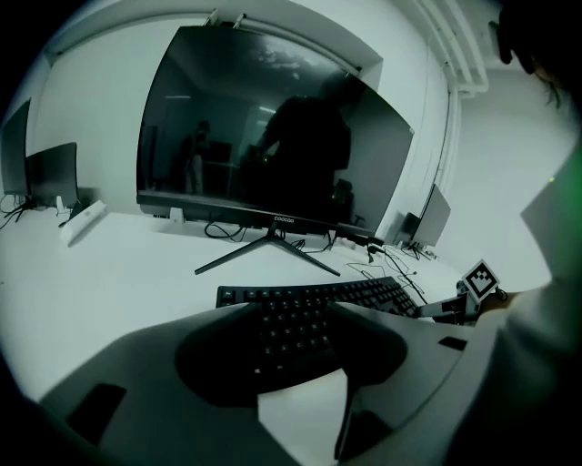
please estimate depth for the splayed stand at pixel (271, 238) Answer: 387 mm
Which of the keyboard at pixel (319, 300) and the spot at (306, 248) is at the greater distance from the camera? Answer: the spot at (306, 248)
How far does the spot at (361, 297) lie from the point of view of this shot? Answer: 242 mm
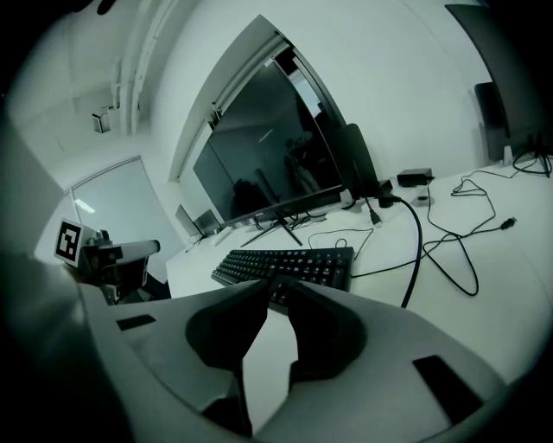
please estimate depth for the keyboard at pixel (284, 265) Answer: 262 mm
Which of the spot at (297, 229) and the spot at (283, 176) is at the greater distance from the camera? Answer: the spot at (297, 229)
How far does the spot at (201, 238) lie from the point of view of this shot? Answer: 1506 mm
